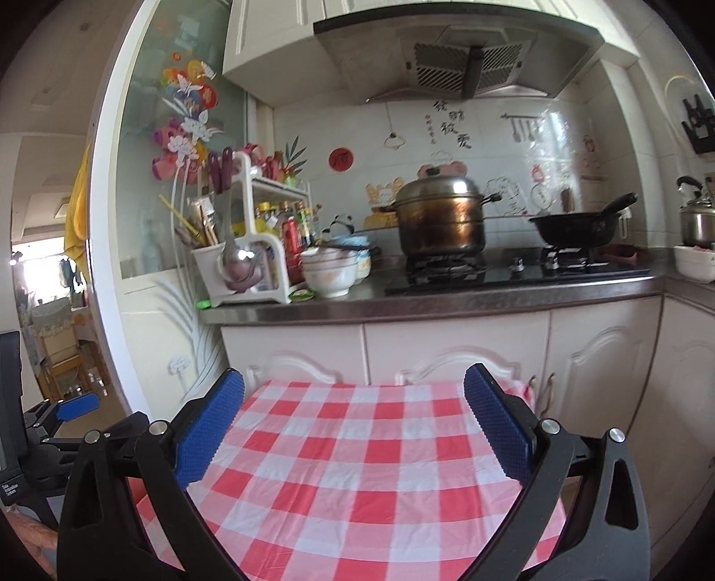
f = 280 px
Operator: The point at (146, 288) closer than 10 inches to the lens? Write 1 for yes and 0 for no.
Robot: 0
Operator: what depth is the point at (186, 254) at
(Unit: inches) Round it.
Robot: 26 inches.
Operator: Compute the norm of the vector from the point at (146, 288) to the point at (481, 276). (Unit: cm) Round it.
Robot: 82 centimeters.
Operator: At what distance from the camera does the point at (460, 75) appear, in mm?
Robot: 674 millimeters.
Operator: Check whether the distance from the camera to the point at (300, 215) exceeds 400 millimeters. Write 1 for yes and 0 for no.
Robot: 1
